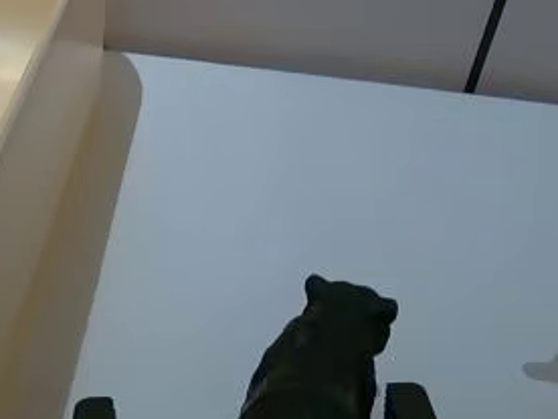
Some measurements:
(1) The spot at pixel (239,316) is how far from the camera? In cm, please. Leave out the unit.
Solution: 23.6
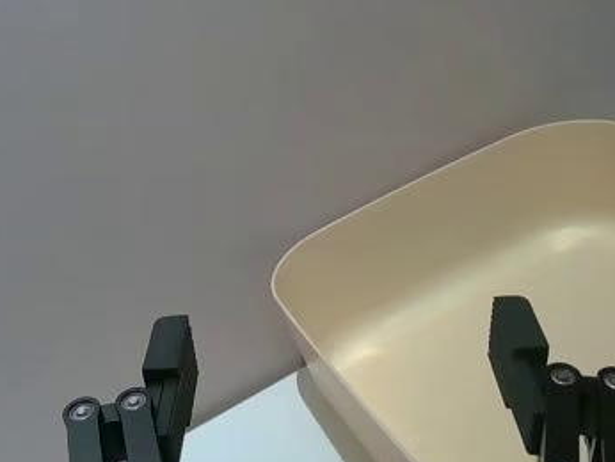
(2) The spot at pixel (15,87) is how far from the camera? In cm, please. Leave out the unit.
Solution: 31.6
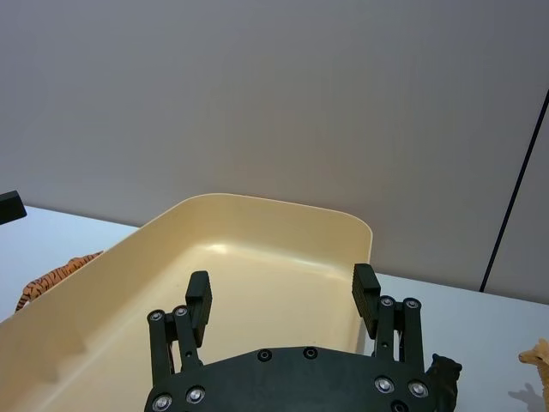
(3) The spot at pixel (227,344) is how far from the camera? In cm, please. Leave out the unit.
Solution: 33.8
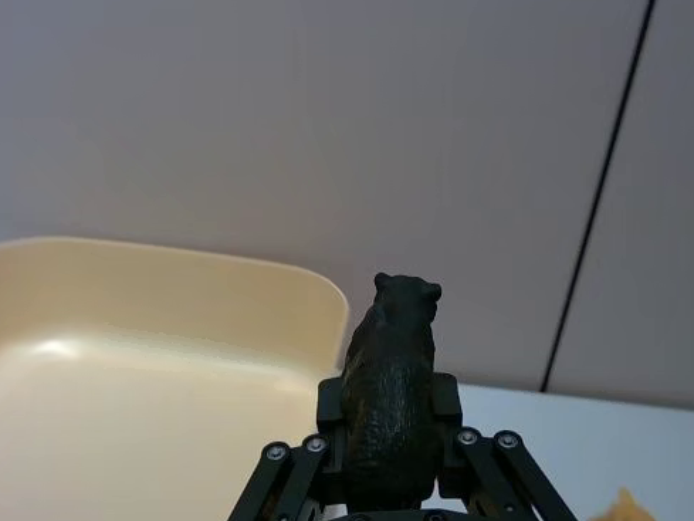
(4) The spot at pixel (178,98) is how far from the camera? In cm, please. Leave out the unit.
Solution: 34.3
